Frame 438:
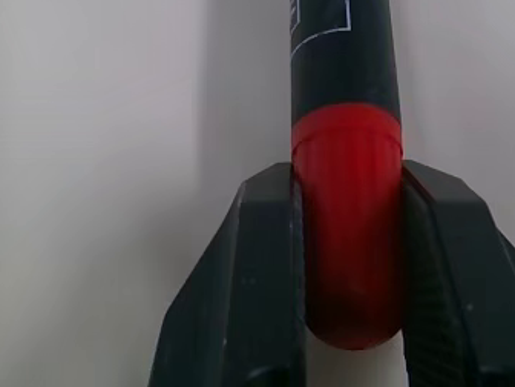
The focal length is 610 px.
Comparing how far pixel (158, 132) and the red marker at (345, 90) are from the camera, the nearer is the red marker at (345, 90).
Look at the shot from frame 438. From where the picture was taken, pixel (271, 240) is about 2.8 inches away.
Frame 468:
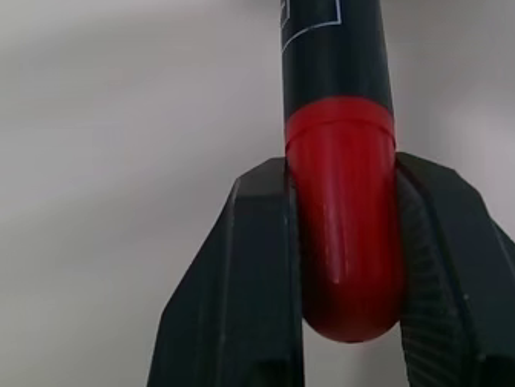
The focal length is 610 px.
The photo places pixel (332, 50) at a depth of 3.7 inches.
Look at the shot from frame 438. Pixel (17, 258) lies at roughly 4.2 inches from the camera.
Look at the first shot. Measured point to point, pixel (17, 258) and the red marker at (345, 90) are 2.5 inches apart.
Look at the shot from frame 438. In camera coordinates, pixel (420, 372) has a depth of 2.9 inches.
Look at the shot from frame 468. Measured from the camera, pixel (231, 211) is 3.0 inches away.
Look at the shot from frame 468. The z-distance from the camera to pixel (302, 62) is 3.8 inches.
